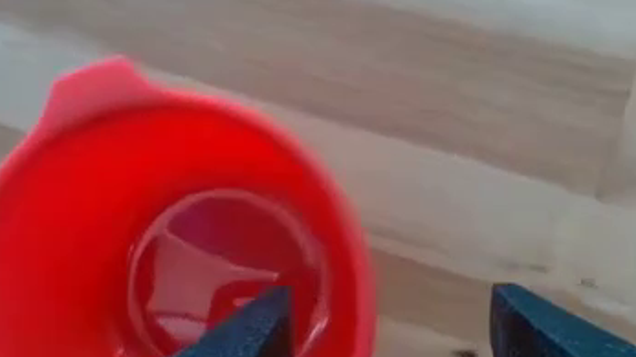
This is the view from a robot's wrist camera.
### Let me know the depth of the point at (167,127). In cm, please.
12.5

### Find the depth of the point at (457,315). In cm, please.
14.8

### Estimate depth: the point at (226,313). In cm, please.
15.2

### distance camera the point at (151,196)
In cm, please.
14.7

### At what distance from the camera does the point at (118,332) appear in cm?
15.1

